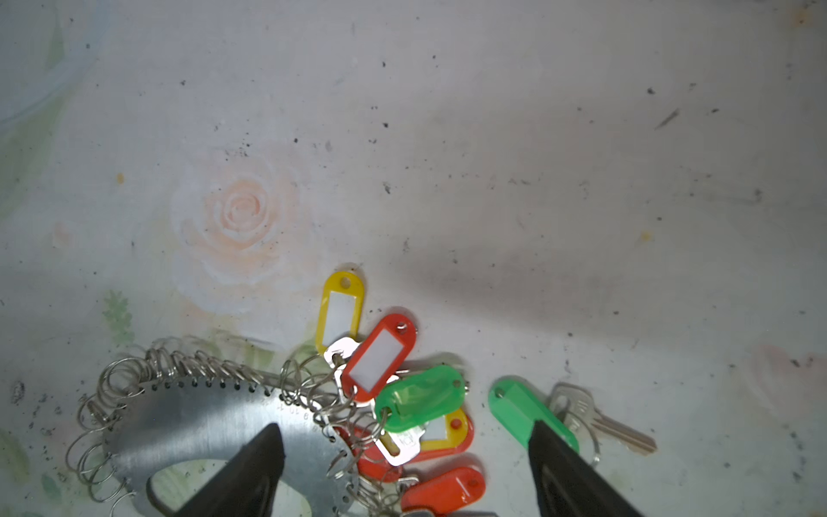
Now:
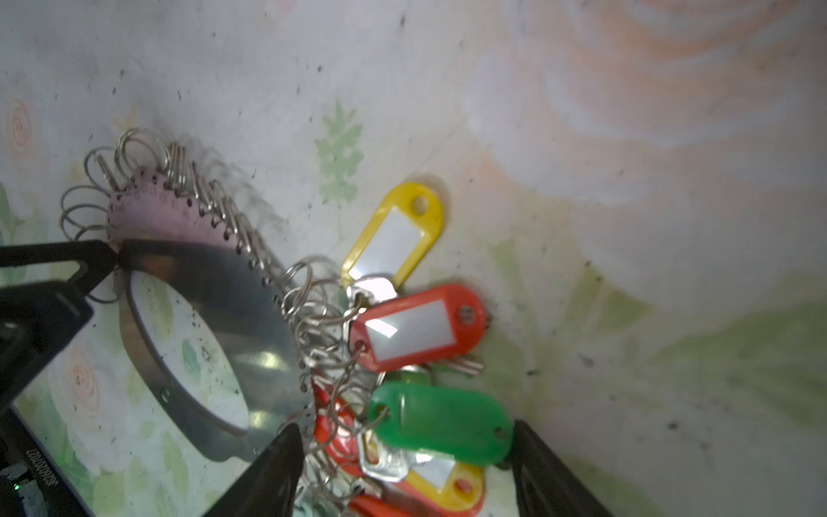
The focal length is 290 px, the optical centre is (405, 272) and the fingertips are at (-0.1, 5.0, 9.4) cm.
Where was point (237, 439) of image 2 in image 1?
out of view
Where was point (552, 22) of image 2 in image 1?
[197, 239]
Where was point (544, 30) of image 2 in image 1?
[195, 242]
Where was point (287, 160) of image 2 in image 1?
[89, 327]
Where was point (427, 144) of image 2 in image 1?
[162, 302]
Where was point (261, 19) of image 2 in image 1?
[51, 249]
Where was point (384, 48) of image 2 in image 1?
[127, 258]
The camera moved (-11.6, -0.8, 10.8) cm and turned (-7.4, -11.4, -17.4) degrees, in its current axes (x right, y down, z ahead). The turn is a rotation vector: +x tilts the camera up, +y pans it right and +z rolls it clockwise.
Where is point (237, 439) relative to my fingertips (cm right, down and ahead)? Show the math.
Same point in image 1: out of view, so can't triangulate
Depth ≈ 15.2 cm
Right of the camera ≈ -8.8 cm
Down from the camera ≈ 8.1 cm
From the fingertips = (right, down, depth) - fingertips = (-8.8, 8.1, 15.2) - (-0.1, 5.0, 9.4) = (-8.7, 3.1, 5.8) cm
Is that point where the fingertips would close? no
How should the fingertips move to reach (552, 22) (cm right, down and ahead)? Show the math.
Same point in image 1: (197, 239)
Lens distortion: small
Without the rotation = (197, 239) rotated by (7.4, 11.4, 17.4) degrees = (291, 158)
Parallax in x = 291 - 552 = -261 px
Pixels from centre = 291 - 405 = -114 px
Depth = (focal length × move right - pixels from centre × move ahead) / parallax = (290 × (-11.6) - (-114) × 10.8) / (-261) = (-3364 - (-1231.2)) / (-261) = -2132.8 / (-261) = 8.2 cm
Right of the camera ≈ 4.2 cm
Down from the camera ≈ -6.6 cm
From the fingertips = (right, down, depth) - fingertips = (4.2, -6.6, 8.2) - (-0.1, 5.0, 9.4) = (4.3, -11.6, -1.2) cm
Is that point where the fingertips would close? no
